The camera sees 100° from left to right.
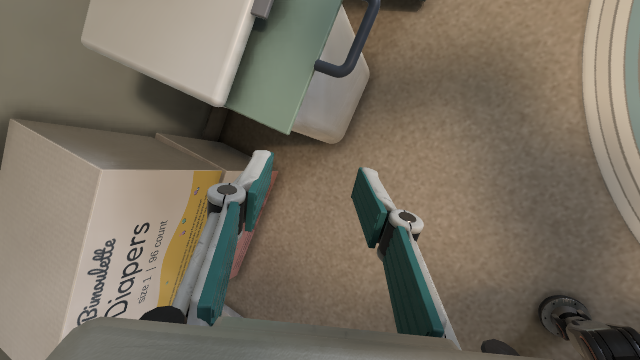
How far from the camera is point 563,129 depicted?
628 millimetres

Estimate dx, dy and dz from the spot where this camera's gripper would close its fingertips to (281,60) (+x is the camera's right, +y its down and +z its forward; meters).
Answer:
(-0.039, -0.138, 0.127)

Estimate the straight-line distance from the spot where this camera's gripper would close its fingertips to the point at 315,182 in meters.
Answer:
0.658

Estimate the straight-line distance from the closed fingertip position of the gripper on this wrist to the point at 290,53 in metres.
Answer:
0.192

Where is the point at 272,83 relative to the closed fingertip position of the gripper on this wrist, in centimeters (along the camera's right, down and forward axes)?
(-5.0, -11.4, 13.1)

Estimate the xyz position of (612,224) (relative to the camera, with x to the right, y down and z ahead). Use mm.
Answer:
(660, 100, 605)

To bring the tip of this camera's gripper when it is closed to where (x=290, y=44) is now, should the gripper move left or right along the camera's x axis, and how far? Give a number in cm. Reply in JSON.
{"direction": "left", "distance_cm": 2.9}

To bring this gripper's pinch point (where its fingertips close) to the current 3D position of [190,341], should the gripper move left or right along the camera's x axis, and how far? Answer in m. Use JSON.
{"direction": "left", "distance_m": 0.018}

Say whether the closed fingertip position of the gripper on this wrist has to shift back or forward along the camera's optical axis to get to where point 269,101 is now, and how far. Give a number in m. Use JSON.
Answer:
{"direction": "forward", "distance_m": 0.133}

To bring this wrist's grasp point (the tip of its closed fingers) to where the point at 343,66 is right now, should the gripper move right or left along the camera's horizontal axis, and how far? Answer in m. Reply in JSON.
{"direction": "right", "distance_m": 0.028}

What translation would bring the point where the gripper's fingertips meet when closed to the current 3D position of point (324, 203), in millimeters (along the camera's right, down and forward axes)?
(17, 68, 651)

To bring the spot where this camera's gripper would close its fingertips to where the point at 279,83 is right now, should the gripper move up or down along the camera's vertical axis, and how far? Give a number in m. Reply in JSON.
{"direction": "up", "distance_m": 0.113}

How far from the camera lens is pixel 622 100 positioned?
59.1cm

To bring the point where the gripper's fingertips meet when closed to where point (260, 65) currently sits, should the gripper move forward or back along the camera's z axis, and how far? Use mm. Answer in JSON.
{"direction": "forward", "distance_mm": 136}

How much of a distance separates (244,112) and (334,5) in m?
0.150

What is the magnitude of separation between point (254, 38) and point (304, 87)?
0.288ft

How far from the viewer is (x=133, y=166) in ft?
1.439

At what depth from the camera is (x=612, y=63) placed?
23.42 inches

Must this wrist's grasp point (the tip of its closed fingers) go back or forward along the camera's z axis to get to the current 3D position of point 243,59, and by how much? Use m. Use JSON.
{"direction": "forward", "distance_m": 0.143}
